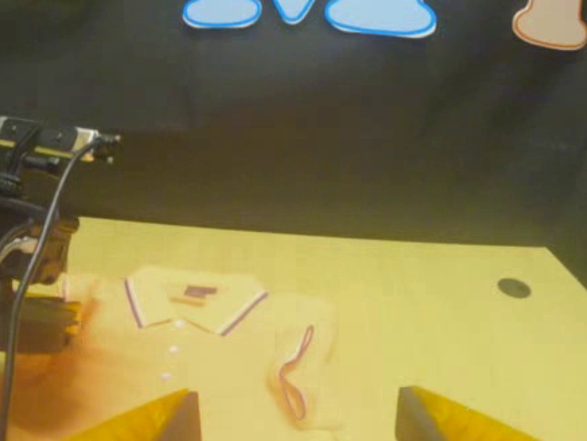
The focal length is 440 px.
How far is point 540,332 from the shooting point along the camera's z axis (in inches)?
18.76

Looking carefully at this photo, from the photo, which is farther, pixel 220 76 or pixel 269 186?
pixel 269 186

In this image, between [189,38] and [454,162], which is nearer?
[189,38]

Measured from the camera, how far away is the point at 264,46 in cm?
55.3

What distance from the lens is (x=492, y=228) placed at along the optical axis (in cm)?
68.6

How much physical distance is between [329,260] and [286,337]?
0.668 feet

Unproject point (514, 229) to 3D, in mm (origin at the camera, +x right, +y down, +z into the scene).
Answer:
(389, 20, 685)

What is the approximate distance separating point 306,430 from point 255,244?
14.30 inches

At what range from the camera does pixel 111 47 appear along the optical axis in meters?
0.556

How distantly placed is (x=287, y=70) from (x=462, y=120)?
0.272 metres

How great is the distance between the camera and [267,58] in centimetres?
56.1

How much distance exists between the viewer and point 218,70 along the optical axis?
1.874 feet

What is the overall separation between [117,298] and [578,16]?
80.2 cm

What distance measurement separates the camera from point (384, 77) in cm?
56.5

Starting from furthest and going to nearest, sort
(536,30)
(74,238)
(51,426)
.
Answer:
(74,238) → (536,30) → (51,426)

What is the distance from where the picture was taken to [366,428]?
1.148ft

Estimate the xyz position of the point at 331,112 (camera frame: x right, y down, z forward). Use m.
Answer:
(0.055, -0.175, 0.596)

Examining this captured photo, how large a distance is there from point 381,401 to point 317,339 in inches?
3.97

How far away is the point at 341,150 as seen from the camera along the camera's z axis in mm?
624

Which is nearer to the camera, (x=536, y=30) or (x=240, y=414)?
(x=240, y=414)

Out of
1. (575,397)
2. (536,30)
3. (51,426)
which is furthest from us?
(536,30)

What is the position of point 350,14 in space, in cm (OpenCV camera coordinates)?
(7.7, -31.8, 52.0)

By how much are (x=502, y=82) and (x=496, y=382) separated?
471 millimetres
